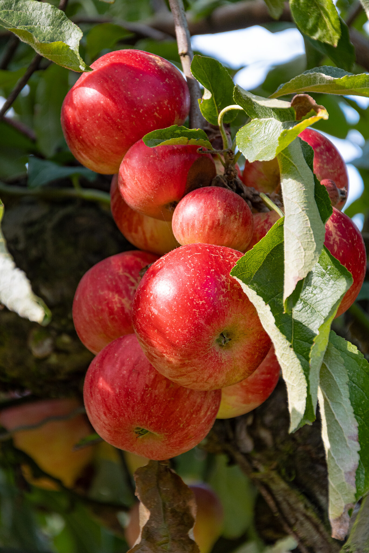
How far away from the viewer does the red apple at pixel <198, 319> sit (mm)? Roughly is fine. 358
how far the apple stem at pixel <221, 125> from pixel <29, 18>
Measure in mm. Roughly is fine. 119
I need the actual distance from pixel <316, 354> to the red apple at pixel <198, 319>, not the on-screen one. Measure in mm. Roughly is fine. 61
Between the pale underside of leaf at pixel <299, 320> and pixel <141, 183>, which is further from where the shot was taken? pixel <141, 183>
